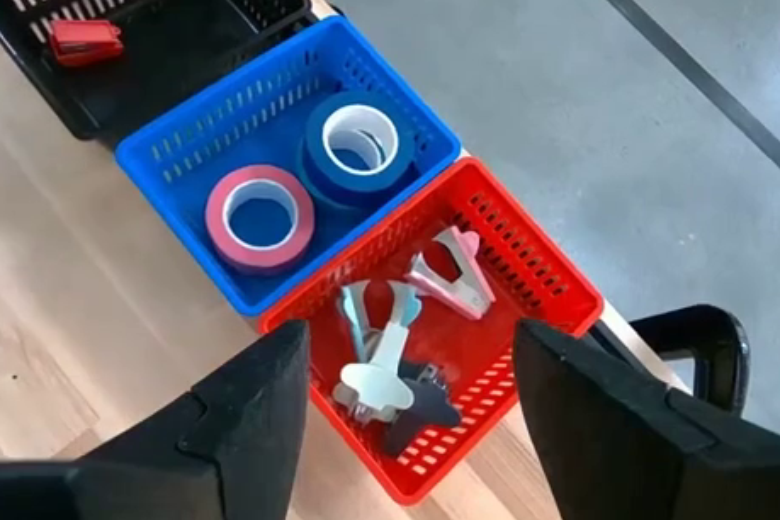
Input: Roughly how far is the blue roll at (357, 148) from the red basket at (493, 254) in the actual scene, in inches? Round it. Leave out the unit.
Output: 4
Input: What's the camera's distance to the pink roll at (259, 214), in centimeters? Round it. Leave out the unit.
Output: 33
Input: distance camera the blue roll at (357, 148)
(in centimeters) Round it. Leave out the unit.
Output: 34
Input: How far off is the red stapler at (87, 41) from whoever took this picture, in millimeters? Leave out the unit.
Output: 327
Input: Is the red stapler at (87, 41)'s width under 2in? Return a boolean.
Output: True
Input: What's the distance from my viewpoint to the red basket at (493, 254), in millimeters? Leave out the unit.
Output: 334
